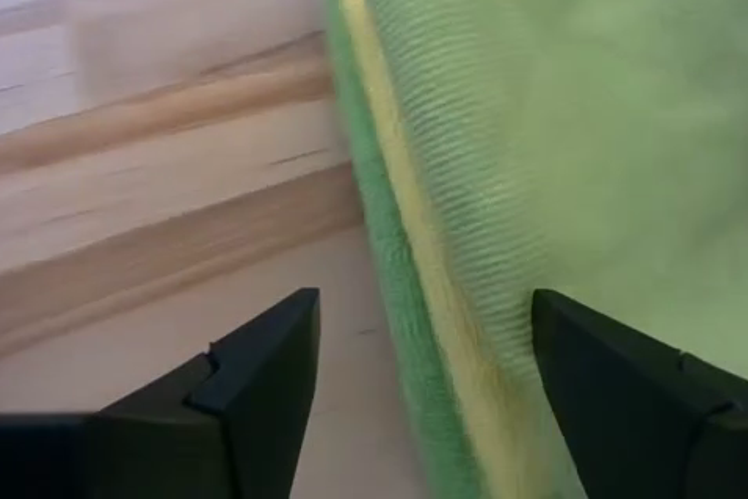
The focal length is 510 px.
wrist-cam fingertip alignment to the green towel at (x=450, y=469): 0.009 metres to the right, 0.055 metres down.
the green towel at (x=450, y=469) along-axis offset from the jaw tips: 0.010 metres.
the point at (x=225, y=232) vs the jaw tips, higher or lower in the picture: Higher.
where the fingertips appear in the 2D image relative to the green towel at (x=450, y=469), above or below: Above.
